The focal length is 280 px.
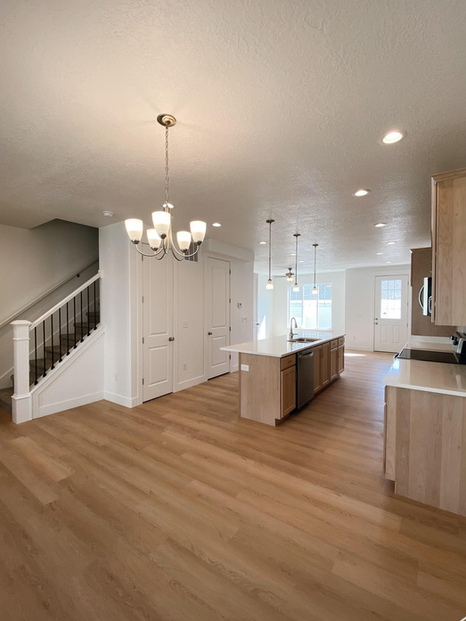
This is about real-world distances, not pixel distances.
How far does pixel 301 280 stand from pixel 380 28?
931 centimetres

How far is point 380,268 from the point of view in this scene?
8.51 meters

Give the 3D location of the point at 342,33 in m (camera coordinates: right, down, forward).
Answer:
(0.50, -1.26, 1.25)

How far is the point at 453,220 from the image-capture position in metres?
1.86

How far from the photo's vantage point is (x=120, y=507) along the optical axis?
203 cm

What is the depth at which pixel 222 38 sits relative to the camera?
1.29 m

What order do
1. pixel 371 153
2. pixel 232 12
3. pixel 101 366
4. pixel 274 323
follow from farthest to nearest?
pixel 274 323, pixel 101 366, pixel 371 153, pixel 232 12

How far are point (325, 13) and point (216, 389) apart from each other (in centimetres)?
461

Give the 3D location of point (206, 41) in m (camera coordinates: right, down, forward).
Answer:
(-0.12, -1.26, 1.30)

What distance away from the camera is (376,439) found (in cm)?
303

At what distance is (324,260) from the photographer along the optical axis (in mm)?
7325

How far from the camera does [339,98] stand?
1643 millimetres

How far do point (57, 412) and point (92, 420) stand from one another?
2.29 ft

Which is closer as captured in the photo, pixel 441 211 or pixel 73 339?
pixel 441 211

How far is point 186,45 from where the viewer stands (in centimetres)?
132

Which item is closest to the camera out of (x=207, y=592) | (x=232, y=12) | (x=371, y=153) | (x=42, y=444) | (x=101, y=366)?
(x=232, y=12)

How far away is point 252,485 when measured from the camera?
2271 millimetres

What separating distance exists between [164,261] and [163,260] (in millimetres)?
20

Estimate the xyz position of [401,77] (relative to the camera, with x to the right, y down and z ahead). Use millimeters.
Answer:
(912, -1257, 1489)

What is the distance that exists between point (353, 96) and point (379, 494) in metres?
2.80

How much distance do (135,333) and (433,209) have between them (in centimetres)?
375

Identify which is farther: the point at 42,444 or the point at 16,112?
the point at 42,444
